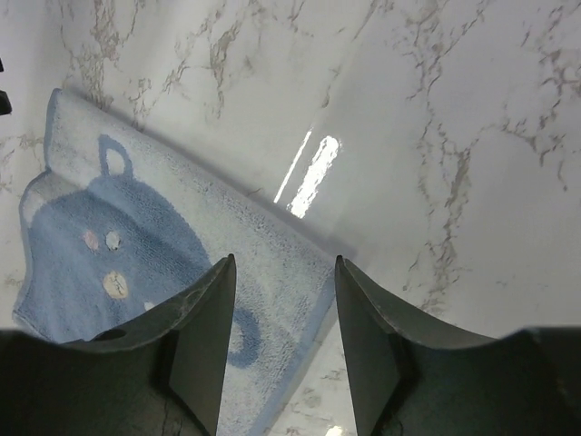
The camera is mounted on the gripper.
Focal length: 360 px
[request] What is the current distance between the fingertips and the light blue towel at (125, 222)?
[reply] Around 6.1in, I'd say.
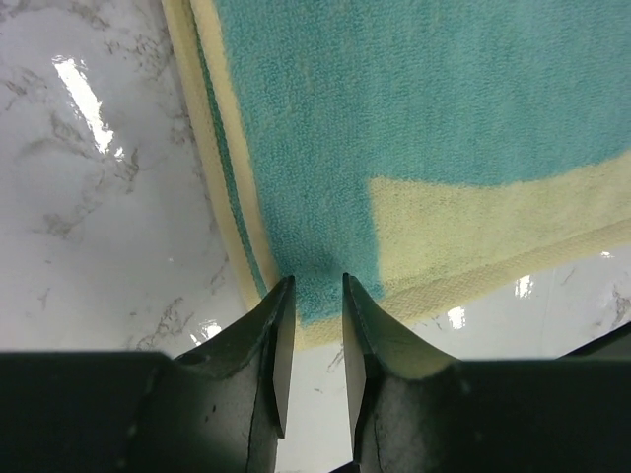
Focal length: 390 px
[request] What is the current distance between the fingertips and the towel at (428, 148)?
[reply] Around 2.6in, I'd say.
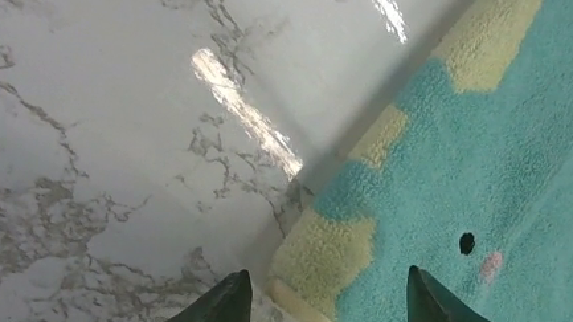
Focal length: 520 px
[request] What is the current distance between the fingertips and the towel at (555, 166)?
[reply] Around 4.5in, I'd say.
